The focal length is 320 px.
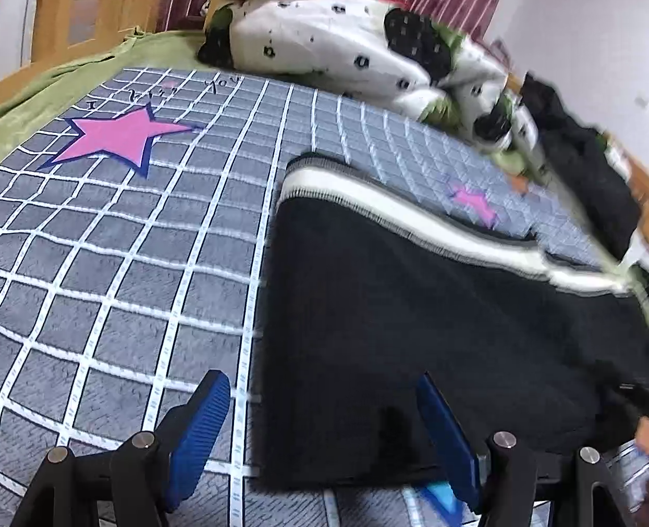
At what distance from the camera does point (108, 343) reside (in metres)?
0.14

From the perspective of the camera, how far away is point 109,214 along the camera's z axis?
0.645ft

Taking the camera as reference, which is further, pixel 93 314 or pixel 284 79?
pixel 284 79

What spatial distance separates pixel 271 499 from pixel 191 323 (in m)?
0.10

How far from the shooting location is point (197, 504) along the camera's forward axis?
0.10 metres

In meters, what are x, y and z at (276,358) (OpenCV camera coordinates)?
(-0.023, 0.044, 0.145)

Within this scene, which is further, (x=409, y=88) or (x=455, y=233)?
(x=409, y=88)

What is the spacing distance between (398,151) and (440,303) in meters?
0.32

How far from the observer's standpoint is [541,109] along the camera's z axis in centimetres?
77.7

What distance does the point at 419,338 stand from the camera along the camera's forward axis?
0.18 metres

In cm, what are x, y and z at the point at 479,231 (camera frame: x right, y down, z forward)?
(15.6, -3.4, 29.7)

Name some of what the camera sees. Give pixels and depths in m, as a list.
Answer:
- grid-patterned bedsheet (94, 269): 0.161 m
- pants (406, 305): 0.191 m

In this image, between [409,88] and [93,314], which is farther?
[409,88]

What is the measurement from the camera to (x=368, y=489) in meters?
0.12

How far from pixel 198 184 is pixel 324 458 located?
0.740 feet

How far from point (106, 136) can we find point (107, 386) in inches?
10.79

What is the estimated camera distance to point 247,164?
29.0cm

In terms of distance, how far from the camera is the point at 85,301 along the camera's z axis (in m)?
0.14
